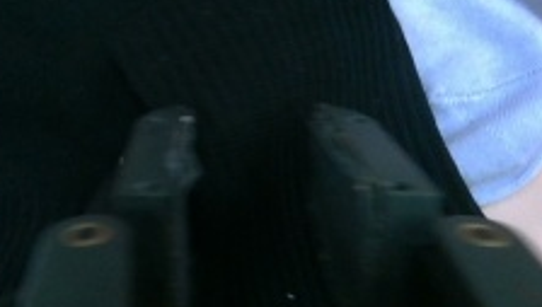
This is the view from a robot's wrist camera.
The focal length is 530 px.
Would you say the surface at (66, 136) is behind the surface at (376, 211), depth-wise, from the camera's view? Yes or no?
yes

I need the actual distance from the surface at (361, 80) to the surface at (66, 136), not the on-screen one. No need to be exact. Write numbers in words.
six centimetres

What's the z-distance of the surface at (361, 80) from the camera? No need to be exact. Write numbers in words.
eleven centimetres

